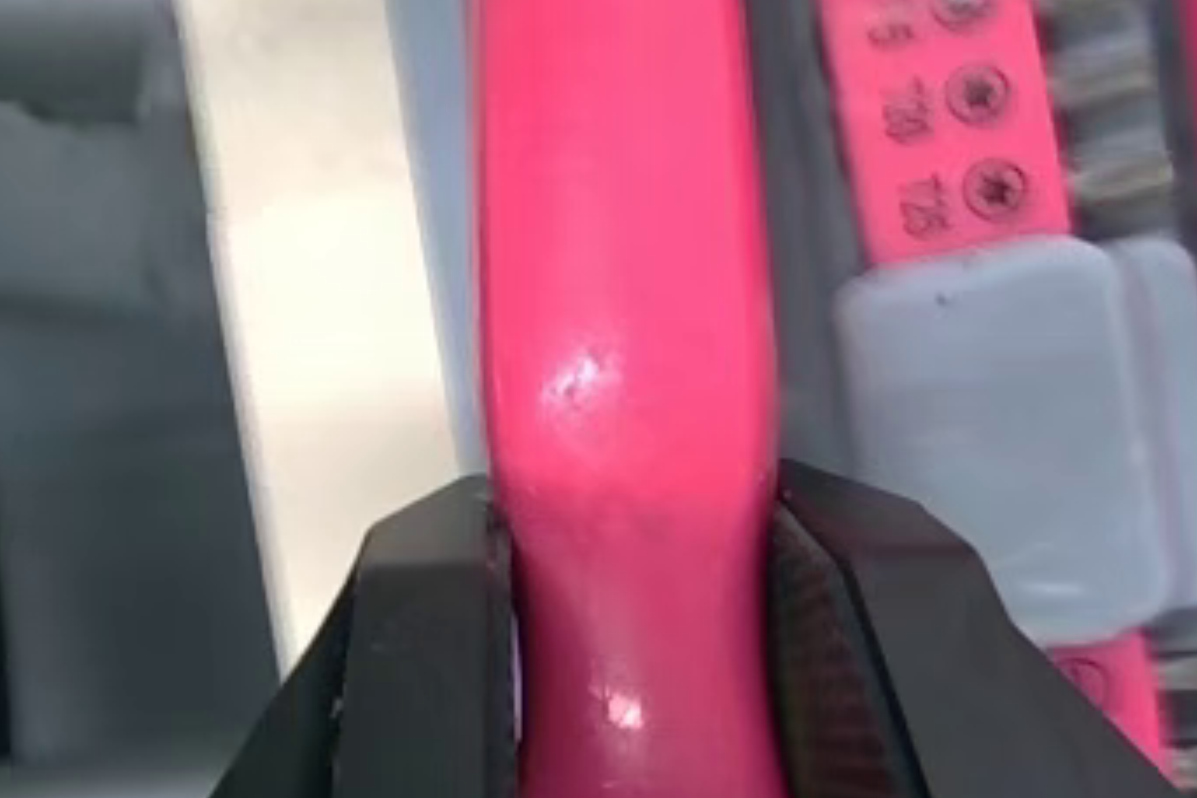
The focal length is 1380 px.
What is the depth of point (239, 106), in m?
0.14
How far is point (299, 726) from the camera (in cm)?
6.9
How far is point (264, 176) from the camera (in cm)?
14.3
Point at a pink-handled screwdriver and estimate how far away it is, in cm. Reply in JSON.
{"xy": [621, 232], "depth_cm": 9.1}
